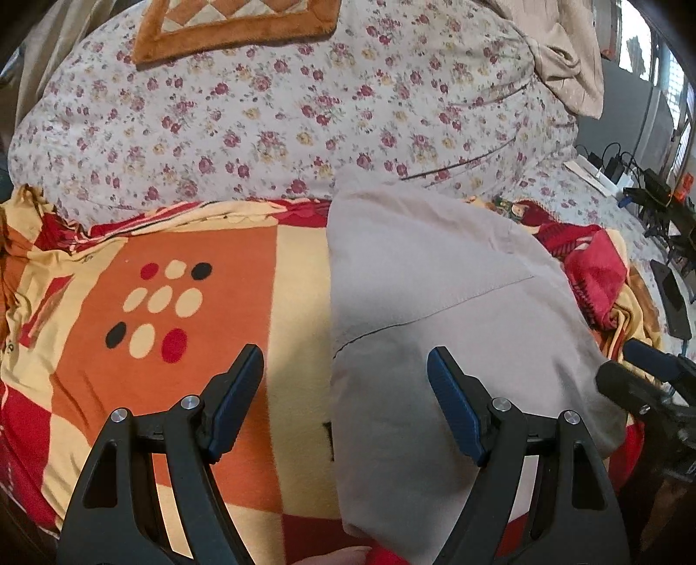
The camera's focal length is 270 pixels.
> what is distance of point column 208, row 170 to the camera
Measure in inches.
Around 14.4 inches.
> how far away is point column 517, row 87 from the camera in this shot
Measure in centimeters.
I'd estimate 40.2 centimeters.
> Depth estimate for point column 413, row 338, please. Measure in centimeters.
It's about 14.9 centimeters away.
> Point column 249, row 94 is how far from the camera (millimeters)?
Approximately 346 millimeters.
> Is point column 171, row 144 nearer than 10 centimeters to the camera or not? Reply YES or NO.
NO
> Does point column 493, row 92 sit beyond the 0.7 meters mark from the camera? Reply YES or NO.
NO
